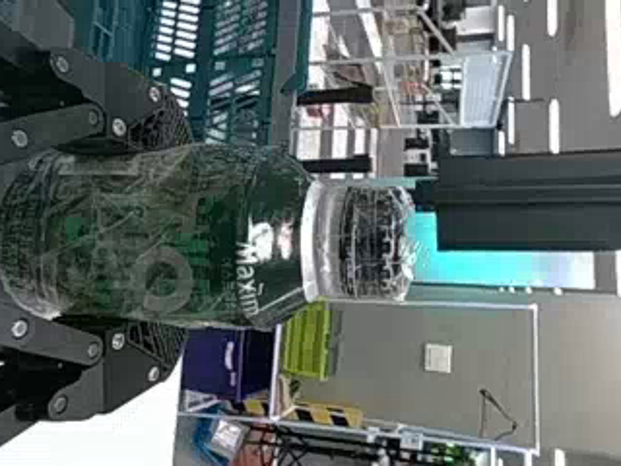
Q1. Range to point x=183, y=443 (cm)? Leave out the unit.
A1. 212

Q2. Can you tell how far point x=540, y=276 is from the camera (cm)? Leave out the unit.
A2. 192

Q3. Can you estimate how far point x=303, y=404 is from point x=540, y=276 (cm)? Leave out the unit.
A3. 131

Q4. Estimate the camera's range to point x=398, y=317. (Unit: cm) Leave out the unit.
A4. 207

